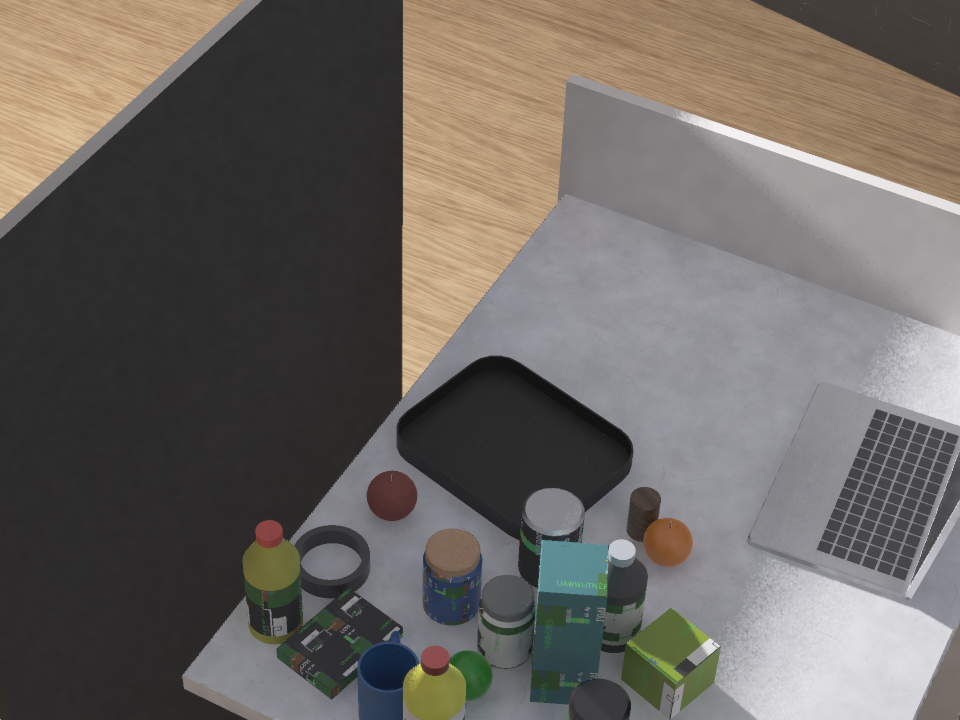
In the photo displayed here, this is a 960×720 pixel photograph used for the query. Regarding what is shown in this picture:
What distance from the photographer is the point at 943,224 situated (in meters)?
2.55

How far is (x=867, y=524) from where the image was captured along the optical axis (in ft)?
7.86

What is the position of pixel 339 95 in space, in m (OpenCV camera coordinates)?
(-0.197, -0.371, 2.716)

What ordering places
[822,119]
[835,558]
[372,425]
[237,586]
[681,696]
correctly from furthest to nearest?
[822,119] > [372,425] > [237,586] > [835,558] > [681,696]

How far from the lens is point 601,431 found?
2507 mm

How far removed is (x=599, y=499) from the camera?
2.43m

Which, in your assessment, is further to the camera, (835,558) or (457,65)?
(457,65)

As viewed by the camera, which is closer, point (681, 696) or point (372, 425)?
point (681, 696)

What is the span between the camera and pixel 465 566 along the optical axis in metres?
2.21

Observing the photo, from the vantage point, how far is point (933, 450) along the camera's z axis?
97.92 inches

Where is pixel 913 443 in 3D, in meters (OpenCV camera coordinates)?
(0.558, 0.108, 2.495)

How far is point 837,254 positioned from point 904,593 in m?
0.55

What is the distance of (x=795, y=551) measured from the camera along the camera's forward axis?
7.751ft

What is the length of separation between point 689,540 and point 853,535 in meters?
0.21

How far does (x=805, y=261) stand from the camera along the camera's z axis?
8.886ft

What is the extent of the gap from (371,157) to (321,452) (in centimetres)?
51.9

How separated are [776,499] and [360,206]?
846 millimetres
